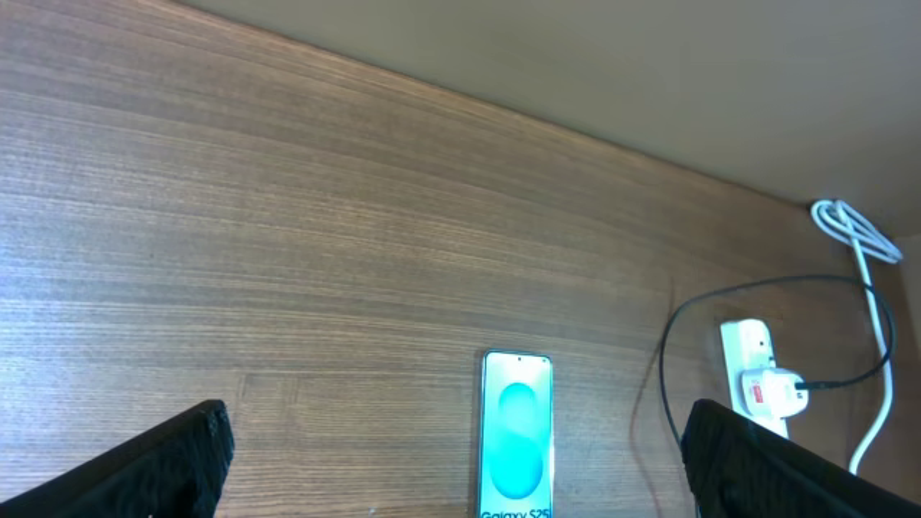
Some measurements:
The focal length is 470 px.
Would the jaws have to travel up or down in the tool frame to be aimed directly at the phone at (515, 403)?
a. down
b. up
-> a.
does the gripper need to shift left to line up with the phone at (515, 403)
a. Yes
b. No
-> b.
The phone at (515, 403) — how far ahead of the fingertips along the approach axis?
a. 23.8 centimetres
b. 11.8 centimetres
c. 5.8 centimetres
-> a.
